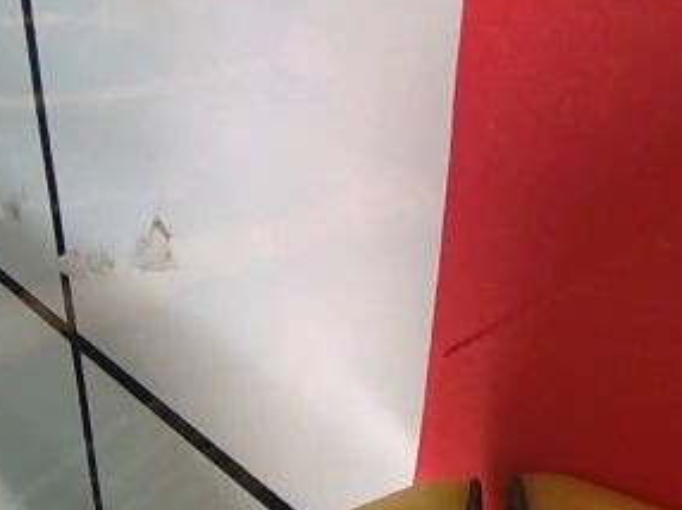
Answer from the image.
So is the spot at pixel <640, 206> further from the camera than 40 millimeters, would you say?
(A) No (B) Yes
B
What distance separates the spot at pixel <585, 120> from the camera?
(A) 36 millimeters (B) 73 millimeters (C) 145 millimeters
B
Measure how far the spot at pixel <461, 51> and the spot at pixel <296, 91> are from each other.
28 millimeters
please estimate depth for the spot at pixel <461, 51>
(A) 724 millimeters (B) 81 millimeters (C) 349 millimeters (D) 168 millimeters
B
